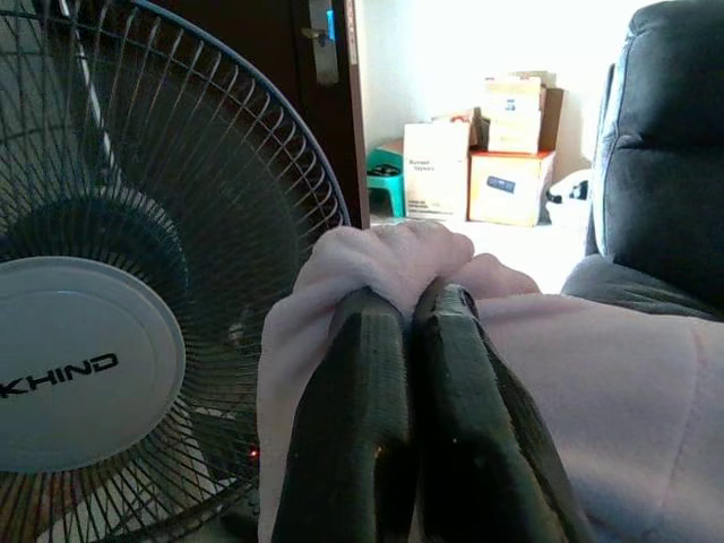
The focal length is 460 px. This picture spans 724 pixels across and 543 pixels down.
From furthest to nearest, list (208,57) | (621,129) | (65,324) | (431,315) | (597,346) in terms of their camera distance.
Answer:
(621,129) → (208,57) → (65,324) → (597,346) → (431,315)

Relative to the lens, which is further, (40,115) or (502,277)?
(40,115)

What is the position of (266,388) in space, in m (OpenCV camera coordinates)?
(-0.026, 0.030, 0.113)

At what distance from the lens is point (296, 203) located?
0.300 metres

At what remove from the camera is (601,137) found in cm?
79.2

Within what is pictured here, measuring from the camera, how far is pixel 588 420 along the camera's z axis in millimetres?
87

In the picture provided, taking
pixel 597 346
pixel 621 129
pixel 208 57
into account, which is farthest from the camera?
pixel 621 129

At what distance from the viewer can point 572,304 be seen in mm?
109

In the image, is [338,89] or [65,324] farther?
[338,89]

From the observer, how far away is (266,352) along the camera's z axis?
111mm

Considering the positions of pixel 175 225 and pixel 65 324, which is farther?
pixel 175 225

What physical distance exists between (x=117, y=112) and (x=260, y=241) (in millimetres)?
108

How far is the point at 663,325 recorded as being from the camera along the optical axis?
0.343ft

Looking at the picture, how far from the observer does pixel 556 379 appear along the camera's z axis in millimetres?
93

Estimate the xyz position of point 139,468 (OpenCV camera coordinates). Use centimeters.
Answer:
(-13.9, 12.0, 27.2)

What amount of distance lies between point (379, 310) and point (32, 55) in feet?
0.758

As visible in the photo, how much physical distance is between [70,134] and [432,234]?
210mm

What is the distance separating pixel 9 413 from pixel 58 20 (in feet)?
0.582

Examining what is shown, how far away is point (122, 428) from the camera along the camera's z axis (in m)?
0.224

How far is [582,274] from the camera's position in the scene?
78.5cm

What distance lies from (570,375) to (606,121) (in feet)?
2.666

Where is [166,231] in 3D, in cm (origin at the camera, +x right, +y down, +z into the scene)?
(-12.1, -2.2, 27.0)
